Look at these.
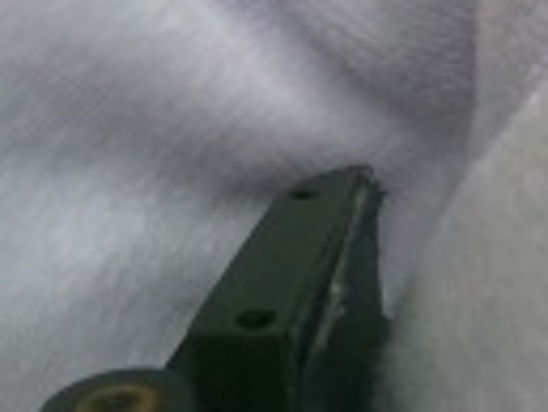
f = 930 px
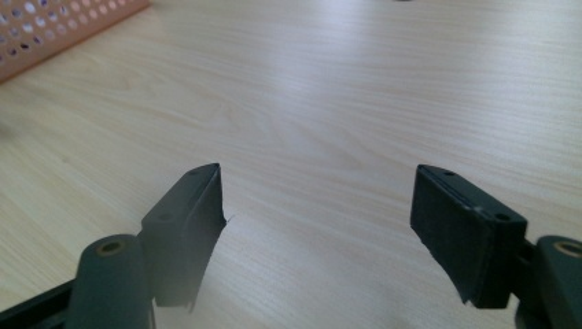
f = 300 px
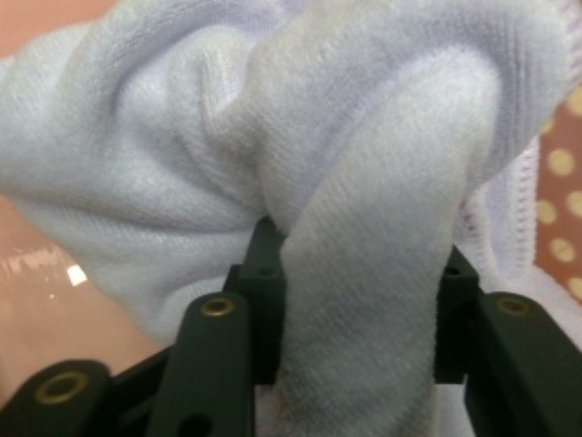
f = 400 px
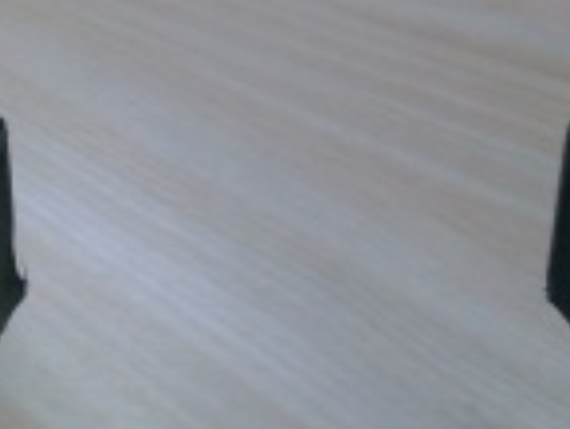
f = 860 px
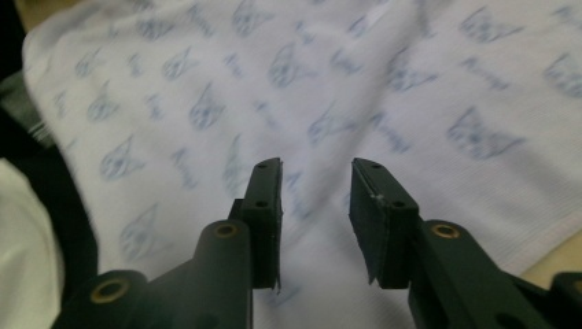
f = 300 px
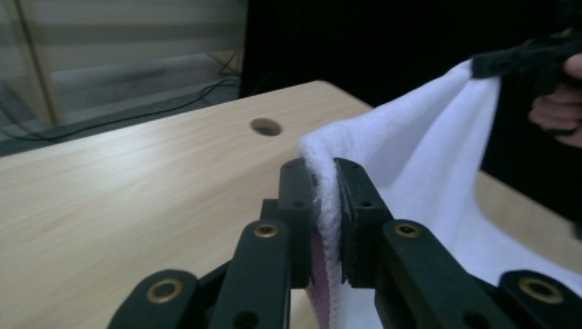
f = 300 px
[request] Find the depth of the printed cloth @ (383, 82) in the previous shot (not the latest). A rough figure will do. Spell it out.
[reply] Seventeen centimetres
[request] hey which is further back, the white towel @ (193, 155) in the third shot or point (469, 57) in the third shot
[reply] The white towel @ (193, 155) in the third shot
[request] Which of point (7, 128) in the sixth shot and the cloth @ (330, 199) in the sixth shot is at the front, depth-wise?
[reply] The cloth @ (330, 199) in the sixth shot
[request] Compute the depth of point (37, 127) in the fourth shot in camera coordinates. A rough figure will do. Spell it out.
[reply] Nineteen centimetres
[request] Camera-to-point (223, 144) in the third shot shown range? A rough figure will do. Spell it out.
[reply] Nine centimetres
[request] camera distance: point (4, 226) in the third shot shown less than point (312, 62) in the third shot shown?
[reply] No
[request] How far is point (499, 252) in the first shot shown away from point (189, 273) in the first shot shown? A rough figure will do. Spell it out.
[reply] Five centimetres
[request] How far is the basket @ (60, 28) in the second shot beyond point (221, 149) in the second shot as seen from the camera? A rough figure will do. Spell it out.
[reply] Fifteen centimetres
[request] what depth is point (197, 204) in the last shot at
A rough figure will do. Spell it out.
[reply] Thirty-one centimetres
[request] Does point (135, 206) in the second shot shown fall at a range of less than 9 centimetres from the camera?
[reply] No
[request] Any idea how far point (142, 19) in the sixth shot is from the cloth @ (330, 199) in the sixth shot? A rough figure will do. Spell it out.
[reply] One hundred fifty-four centimetres
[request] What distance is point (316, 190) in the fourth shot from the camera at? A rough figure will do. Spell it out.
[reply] Eighteen centimetres
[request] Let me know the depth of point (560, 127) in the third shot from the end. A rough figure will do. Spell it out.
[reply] Eighteen centimetres
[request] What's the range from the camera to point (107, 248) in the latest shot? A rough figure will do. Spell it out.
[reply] Twenty-five centimetres
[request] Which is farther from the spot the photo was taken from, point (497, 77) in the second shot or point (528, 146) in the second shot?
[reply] Point (497, 77) in the second shot
